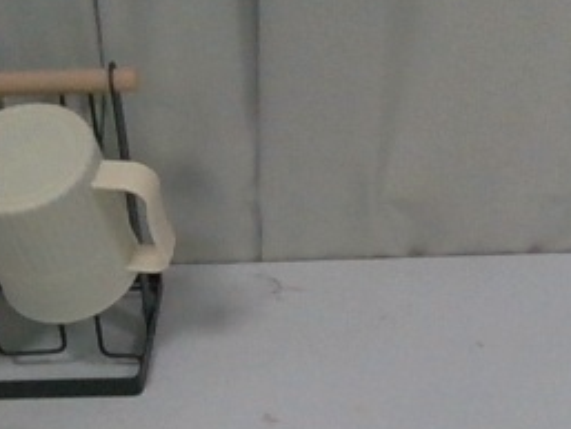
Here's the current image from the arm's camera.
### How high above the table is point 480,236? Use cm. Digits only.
2

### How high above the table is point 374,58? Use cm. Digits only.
17

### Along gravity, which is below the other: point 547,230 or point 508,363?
point 508,363

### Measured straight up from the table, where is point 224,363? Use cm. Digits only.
0

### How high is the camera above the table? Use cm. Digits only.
33

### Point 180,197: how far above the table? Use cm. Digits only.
6

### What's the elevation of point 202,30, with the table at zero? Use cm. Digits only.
19

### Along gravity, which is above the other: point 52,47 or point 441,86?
point 52,47

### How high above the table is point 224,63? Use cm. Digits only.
16

